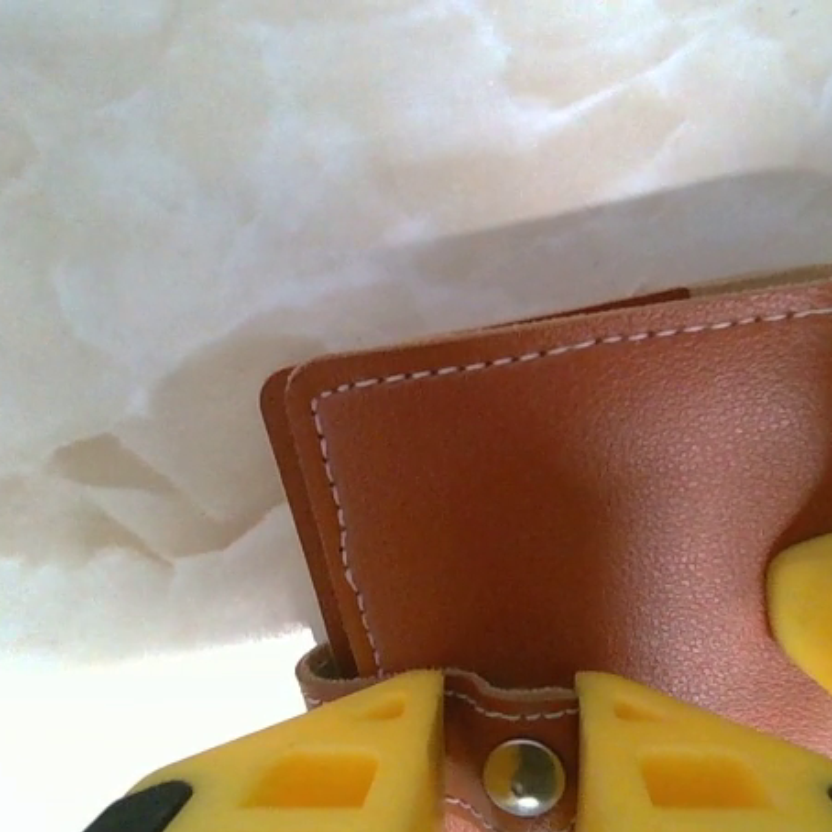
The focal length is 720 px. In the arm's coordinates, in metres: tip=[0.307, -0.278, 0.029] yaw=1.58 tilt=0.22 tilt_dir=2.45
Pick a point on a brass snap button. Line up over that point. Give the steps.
Brass snap button: pixel (525, 779)
Where the gripper would land: (509, 709)
Gap right in the picture ≈ 0.000 m
Gap up in the picture ≈ 0.000 m
Picture right, in the arm's axes = (cos(yaw), sin(yaw)) = (cos(1.58), sin(1.58)) = (-0.009, 1.000)
Picture up, in the arm's axes = (-sin(yaw), cos(yaw)) = (-1.000, -0.009)
Move = gap right × picture right + gap up × picture up = 0.000 × (-0.009, 1.000) + 0.000 × (-1.000, -0.009) = (0.000, 0.000) m
Target = tip + move = (0.307, -0.278) + (0.000, 0.000) = (0.307, -0.278) m
Distance to move = √(0.000² + 0.000²) = 0.000 m
Already lined up (within 0.02 m)? 0.000 < 0.02, so yes
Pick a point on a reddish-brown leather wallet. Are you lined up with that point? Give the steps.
Reddish-brown leather wallet: pixel (545, 499)
Where the gripper would land: (509, 709)
Gap right in the picture ≈ 0.004 m
Gap up in the picture ≈ 0.029 m
Picture right, in the arm's axes = (cos(yaw), sin(yaw)) = (cos(1.58), sin(1.58)) = (-0.009, 1.000)
Picture up, in the arm's axes = (-sin(yaw), cos(yaw)) = (-1.000, -0.009)
Move = gap right × picture right + gap up × picture up = 0.004 × (-0.009, 1.000) + 0.029 × (-1.000, -0.009) = (-0.029, 0.004) m
Target = tip + move = (0.307, -0.278) + (-0.029, 0.004) = (0.278, -0.274) m
Distance to move = √((-0.029)² + 0.004²) = 0.029 m
Lined up (within 0.02 m)? 0.029 ≥ 0.02, so no
